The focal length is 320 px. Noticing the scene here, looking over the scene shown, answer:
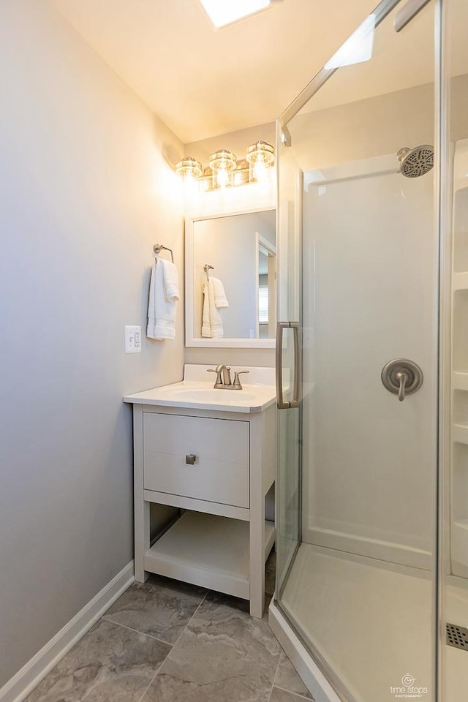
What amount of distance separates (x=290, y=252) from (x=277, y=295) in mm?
262

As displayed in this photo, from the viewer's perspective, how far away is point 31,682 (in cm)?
101

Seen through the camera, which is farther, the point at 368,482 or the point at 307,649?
the point at 368,482

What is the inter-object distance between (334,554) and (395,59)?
86.1 inches

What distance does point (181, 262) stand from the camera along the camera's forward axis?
195 cm

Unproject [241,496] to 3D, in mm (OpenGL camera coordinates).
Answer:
(31, -596, -1293)

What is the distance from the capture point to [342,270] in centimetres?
160

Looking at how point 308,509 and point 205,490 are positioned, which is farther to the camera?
point 308,509

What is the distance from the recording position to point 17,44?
3.25 ft

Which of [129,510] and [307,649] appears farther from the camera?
[129,510]

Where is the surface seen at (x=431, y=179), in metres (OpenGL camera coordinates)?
(0.82, 0.71, -1.32)

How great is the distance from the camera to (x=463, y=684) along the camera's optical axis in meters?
0.95

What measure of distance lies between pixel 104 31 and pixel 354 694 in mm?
2419

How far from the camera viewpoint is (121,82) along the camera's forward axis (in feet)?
4.70

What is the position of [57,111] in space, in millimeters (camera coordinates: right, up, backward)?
(-627, 850, -1123)

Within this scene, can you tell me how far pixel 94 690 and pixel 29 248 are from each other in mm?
1431

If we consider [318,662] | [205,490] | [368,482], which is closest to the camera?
[318,662]

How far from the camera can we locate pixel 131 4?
1121mm

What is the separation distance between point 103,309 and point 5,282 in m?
0.40

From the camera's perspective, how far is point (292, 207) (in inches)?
60.0

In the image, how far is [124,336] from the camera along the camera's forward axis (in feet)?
4.81

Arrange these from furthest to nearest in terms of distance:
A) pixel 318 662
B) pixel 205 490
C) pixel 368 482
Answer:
pixel 368 482
pixel 205 490
pixel 318 662

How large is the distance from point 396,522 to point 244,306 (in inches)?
53.4
